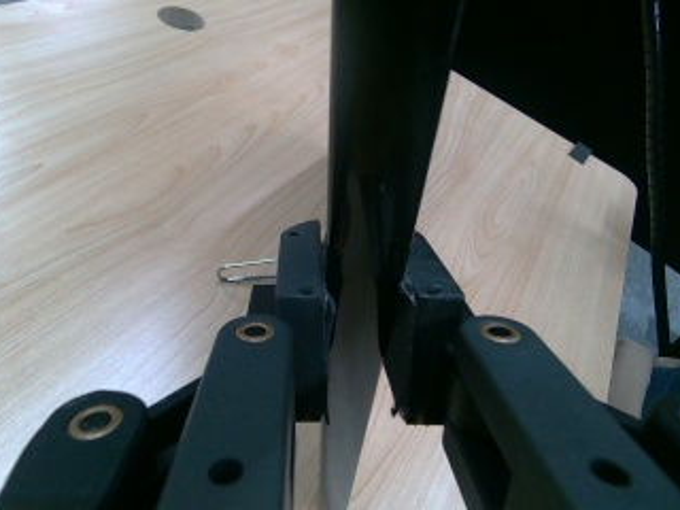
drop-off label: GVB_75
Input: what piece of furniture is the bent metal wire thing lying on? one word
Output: table
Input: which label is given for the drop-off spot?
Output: GVB_75
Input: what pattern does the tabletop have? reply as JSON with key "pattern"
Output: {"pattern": "wood grain"}
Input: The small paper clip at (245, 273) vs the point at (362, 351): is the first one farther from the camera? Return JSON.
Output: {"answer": true}
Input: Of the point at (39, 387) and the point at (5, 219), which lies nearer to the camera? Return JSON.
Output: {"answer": "point at (39, 387)"}
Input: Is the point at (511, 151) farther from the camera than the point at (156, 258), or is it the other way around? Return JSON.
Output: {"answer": "point at (511, 151)"}
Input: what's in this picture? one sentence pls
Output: A black two-fingered gripper holds a dark, flat, glossy object above a light wood-grain table, with a metal wire clip lying to the left.
